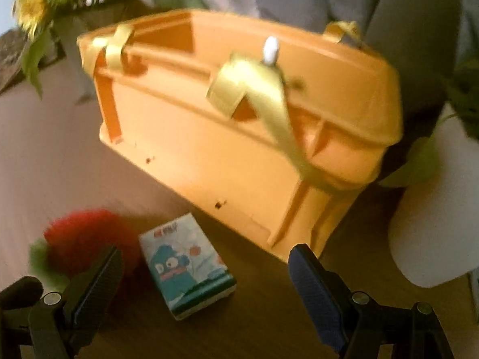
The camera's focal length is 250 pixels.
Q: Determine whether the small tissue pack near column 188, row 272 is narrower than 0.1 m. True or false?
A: True
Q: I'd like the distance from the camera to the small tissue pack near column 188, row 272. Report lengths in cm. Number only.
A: 16.8
